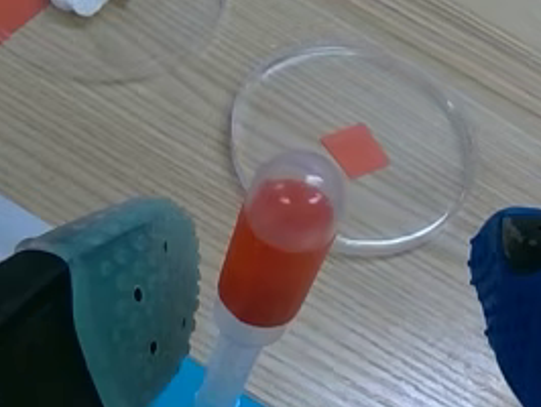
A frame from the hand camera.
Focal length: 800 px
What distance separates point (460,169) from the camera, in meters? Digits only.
0.303
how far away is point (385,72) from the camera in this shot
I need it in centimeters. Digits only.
32.4
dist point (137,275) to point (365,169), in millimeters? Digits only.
183
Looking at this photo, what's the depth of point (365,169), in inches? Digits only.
11.7
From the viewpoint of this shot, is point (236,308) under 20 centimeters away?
Yes.
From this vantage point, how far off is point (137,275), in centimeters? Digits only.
12.4
